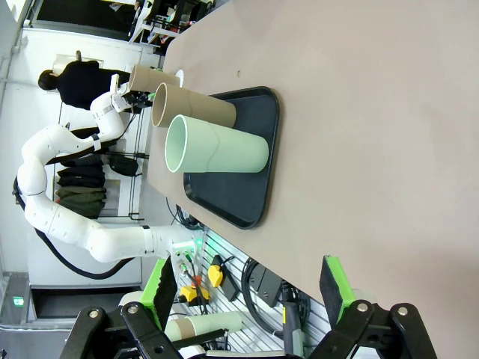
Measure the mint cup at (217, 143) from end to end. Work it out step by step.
Actual size ≈ 17.0 cm
Edge pixels: (165, 143), (266, 143)
Size in pixels = 266 - 165 = 101 px
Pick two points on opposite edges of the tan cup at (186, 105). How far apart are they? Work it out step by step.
Actual size ≈ 16.6 cm
Edge pixels: (153, 105), (233, 105)
Size in pixels = 233 - 153 = 80 px
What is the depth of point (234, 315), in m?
0.750
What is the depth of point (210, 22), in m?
0.689
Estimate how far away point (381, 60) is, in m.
0.288
